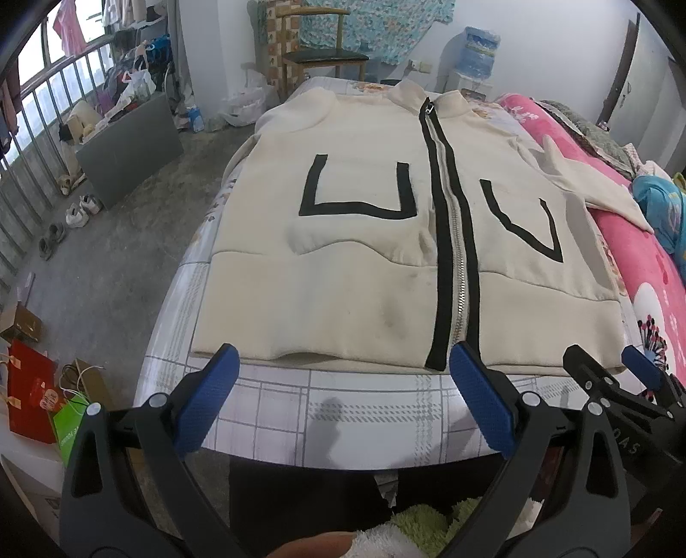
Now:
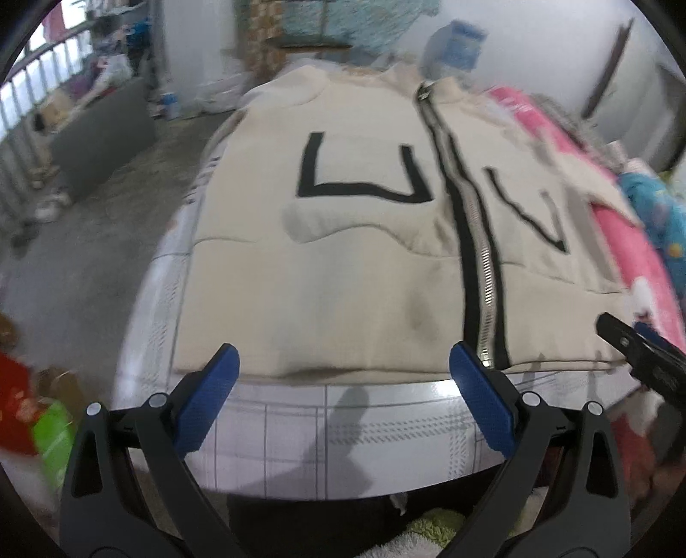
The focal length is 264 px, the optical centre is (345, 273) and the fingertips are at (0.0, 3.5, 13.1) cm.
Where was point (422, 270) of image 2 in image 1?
[399, 278]
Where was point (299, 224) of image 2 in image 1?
[297, 239]
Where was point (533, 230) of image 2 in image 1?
[522, 240]
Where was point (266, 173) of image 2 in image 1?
[274, 194]
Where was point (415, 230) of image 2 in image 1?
[395, 243]
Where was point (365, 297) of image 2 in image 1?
[346, 300]
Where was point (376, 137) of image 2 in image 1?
[375, 156]
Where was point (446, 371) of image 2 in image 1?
[416, 366]
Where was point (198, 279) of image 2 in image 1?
[215, 283]
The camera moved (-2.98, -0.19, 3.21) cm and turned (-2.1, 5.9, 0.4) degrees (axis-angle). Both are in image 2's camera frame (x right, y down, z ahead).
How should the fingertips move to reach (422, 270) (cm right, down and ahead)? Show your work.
Match in image 1: (399, 278)
Lens distortion: small
With the camera's turn undone = (399, 278) rotated by (2.1, -5.9, -0.4) degrees = (371, 268)
Parallax in x = 371 - 422 = -51 px
Pixels from centre = 371 - 345 = 26 px
Depth = (focal length · move right - pixels from centre · move ahead) / parallax = (264 · (-2.98) - 26 · 3.21) / (-51) = (-786.72 - 83.46) / (-51) = -870.18 / (-51) = 17.1 cm
Right of the camera ≈ 5.2 cm
Down from the camera ≈ -0.2 cm
From the fingertips = (right, down, depth) - fingertips = (5.2, -0.2, 17.1) - (0.0, 3.5, 13.1) = (5.2, -3.7, 4.0) cm
Between the fingers? no
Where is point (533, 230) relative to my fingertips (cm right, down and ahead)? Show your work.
Match in image 1: (522, 240)
Lens distortion: too large to triangulate
Depth by eye ≈ 22.1 cm
Right of the camera ≈ 19.6 cm
Down from the camera ≈ -4.5 cm
From the fingertips = (right, down, depth) - fingertips = (19.6, -4.5, 22.1) - (0.0, 3.5, 13.1) = (19.6, -8.0, 9.0) cm
Between the fingers? no
